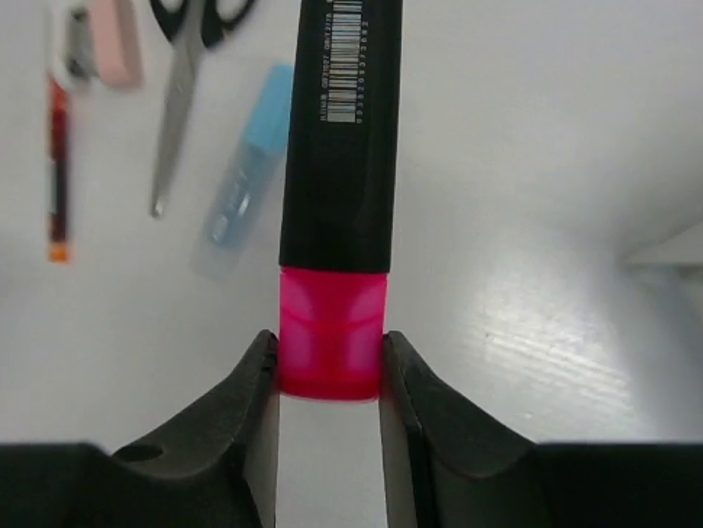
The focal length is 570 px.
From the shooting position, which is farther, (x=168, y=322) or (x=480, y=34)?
(x=168, y=322)

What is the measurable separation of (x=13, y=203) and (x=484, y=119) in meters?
0.269

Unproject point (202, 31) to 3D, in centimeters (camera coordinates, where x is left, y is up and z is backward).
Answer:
(8.1, 12.6, -30.3)

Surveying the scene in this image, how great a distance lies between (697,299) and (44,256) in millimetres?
338

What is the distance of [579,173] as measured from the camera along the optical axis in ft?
0.920

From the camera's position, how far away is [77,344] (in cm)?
31.8

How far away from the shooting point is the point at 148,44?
0.313m

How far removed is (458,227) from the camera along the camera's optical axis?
0.289 meters

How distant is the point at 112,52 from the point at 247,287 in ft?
0.466

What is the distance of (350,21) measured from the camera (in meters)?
0.133

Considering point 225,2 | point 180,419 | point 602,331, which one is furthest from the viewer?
point 225,2

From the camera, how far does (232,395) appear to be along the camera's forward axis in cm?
9.8

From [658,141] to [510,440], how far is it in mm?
248

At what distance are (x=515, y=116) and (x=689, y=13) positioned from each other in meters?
0.094

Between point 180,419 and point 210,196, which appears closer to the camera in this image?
point 180,419

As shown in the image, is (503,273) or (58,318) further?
(58,318)

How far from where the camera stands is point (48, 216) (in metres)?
0.321

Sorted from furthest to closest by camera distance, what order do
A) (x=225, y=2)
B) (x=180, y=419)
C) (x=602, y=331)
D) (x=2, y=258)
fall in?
(x=2, y=258), (x=225, y=2), (x=602, y=331), (x=180, y=419)

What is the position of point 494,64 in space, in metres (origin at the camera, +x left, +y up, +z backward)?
(-0.072, 0.100, -0.286)

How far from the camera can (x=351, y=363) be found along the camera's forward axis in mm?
132

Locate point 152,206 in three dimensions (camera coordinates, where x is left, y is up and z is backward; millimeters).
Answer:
(109, 32, -311)

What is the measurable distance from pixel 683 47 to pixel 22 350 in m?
0.386

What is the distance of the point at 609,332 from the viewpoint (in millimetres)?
278
